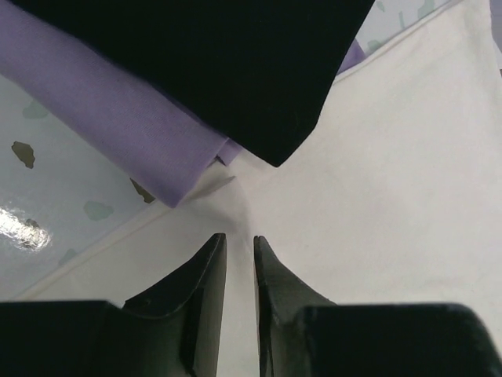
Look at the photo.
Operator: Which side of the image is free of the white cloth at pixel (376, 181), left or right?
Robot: left
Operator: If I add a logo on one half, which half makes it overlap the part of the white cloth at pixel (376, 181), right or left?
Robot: right
